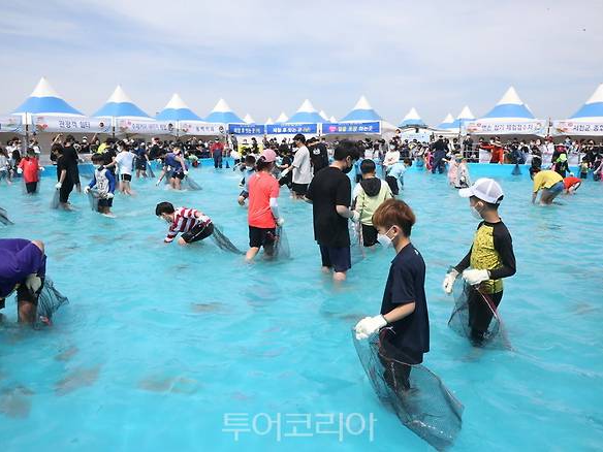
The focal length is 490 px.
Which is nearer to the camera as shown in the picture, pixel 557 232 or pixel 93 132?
pixel 557 232

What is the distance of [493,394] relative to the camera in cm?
377

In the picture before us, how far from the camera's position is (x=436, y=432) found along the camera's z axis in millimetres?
3156

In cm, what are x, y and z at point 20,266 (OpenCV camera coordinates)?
(-235, 34, 406)

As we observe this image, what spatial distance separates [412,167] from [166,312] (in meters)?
24.5

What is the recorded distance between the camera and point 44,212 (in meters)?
11.7

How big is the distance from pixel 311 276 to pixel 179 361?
109 inches

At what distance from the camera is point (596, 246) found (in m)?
8.71

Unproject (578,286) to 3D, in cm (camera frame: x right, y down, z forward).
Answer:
(353, 77, 638)

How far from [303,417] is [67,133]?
103 feet

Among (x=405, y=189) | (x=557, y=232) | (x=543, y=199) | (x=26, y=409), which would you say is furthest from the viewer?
(x=405, y=189)

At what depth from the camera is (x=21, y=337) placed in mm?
4560

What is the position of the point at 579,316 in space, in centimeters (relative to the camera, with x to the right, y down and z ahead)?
(298, 97, 535)

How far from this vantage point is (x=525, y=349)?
4.55 metres

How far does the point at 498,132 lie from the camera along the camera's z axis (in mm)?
29476

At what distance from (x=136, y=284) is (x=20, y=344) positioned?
196 cm

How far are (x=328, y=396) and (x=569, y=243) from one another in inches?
274

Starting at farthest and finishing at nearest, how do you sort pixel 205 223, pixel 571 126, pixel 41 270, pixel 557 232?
pixel 571 126 > pixel 557 232 > pixel 205 223 > pixel 41 270

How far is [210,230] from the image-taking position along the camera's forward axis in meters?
7.82

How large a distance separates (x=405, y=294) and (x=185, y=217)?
5326 millimetres

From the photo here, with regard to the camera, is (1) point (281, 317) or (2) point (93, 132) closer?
(1) point (281, 317)

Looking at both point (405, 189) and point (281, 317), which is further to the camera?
point (405, 189)

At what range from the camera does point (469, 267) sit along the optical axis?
432 cm
